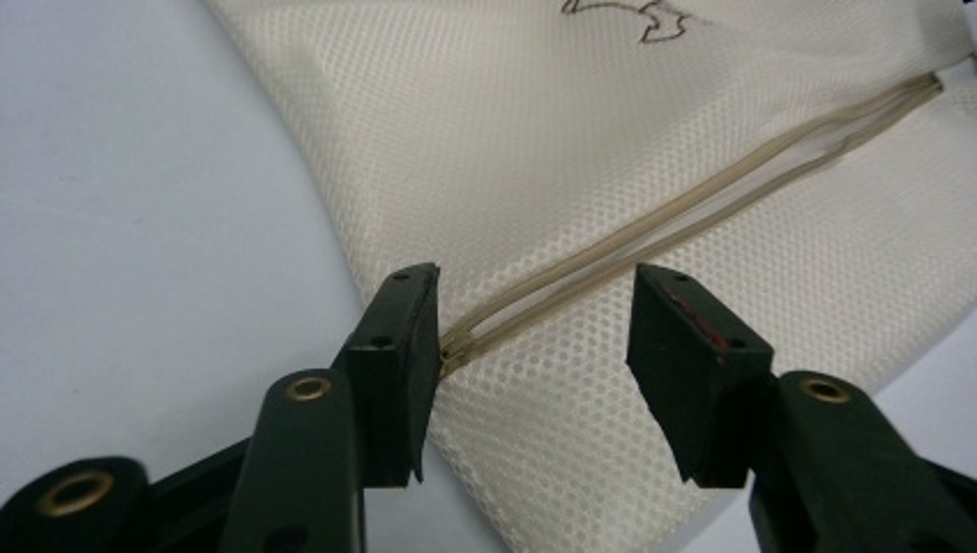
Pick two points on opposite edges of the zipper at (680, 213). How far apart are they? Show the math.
Physical span ≈ 1.7 cm
Endpoints: (673, 199), (693, 236)
Span in pixels = √((693 − 673)² + (236 − 199)²) = 42 px
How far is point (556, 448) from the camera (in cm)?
15.4
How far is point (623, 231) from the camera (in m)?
0.194
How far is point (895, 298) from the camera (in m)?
0.211
